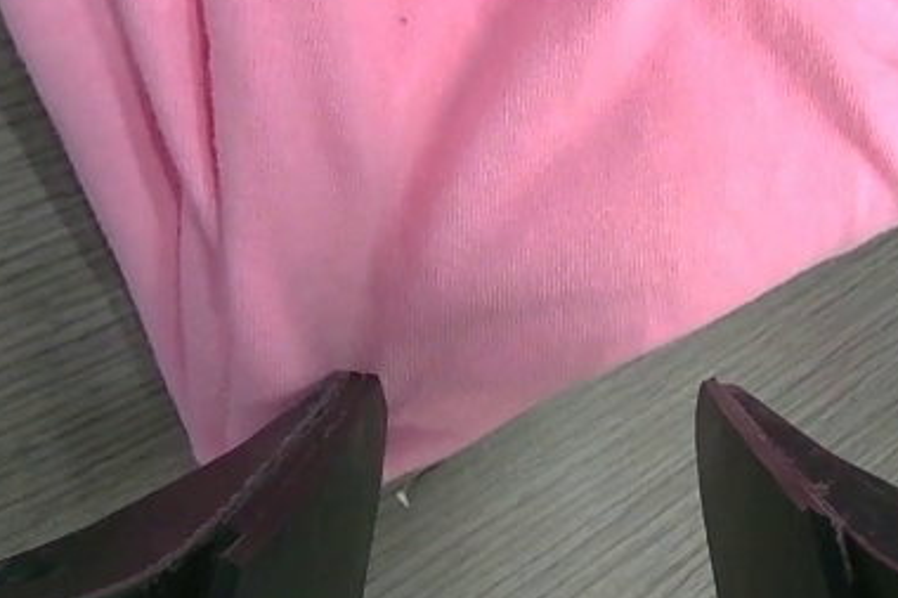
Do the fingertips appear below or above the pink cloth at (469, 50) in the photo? below
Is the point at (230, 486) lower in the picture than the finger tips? yes
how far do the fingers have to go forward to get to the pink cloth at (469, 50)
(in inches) 1.5in
